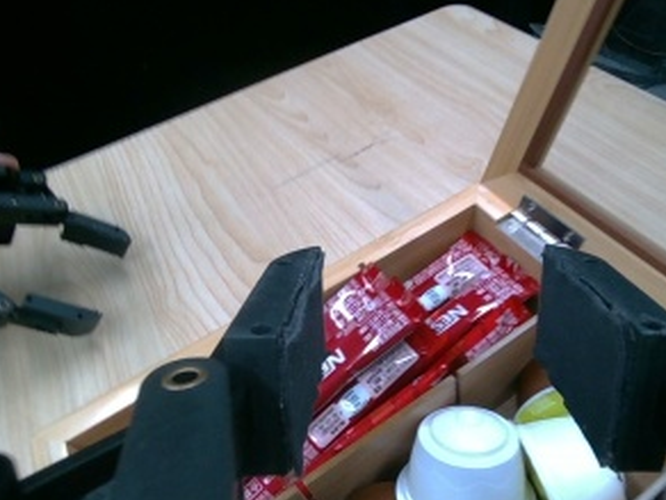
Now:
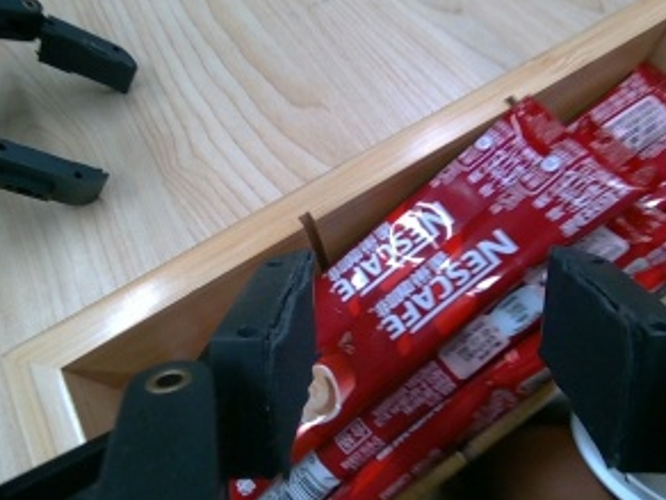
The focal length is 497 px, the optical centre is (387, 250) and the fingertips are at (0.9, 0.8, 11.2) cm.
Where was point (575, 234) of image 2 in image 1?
[378, 350]
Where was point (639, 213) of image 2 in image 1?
[432, 334]
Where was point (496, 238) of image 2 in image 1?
[336, 353]
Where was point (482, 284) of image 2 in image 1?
[327, 383]
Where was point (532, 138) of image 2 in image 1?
[368, 290]
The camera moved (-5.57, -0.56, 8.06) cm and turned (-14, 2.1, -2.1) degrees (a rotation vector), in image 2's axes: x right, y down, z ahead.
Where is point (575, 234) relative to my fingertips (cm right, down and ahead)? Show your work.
In image 1: (378, 350)
Lens distortion: small
Without the rotation = (378, 350) rotated by (14, -2.1, 2.1) degrees = (359, 227)
Parallax in x = 359 - 575 = -216 px
Pixels from centre = 359 - 387 = -28 px
Depth = (focal length * move right - pixels from centre * move ahead) / parallax = (497 * (-5.57) - (-28) * 8.06) / (-216) = (-2768.29 - (-225.68)) / (-216) = -2542.61 / (-216) = 11.8 cm
Right of the camera = (x - centre x) * depth / focal length = (575 - 387) * 11.8 / 497 = 4.5 cm
Down from the camera = (y - centre y) * depth / focal length = (234 - 250) * 11.8 / 497 = -0.4 cm
Offset = (right, down, depth) - fingertips = (4.5, -0.4, 11.8) - (0.9, 0.8, 11.2) = (3.6, -1.2, 0.6) cm
Between the fingers? maybe
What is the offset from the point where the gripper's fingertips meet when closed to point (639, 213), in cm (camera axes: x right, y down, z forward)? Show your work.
In image 1: (432, 334)
Lens distortion: small
Without the rotation = (432, 334) rotated by (14, -2.1, 2.1) degrees = (412, 213)
Parallax in x = 412 - 639 = -227 px
Pixels from centre = 412 - 387 = 25 px
Depth = (focal length * move right - pixels from centre * move ahead) / parallax = (497 * (-5.57) - 25 * 8.06) / (-227) = (-2768.29 - 201.5) / (-227) = -2969.79 / (-227) = 13.1 cm
Right of the camera = (x - centre x) * depth / focal length = (639 - 387) * 13.1 / 497 = 6.6 cm
Down from the camera = (y - centre y) * depth / focal length = (213 - 250) * 13.1 / 497 = -1.0 cm
Offset = (right, down, depth) - fingertips = (6.6, -1.0, 13.1) - (0.9, 0.8, 11.2) = (5.7, -1.8, 1.9) cm
Between the fingers? no
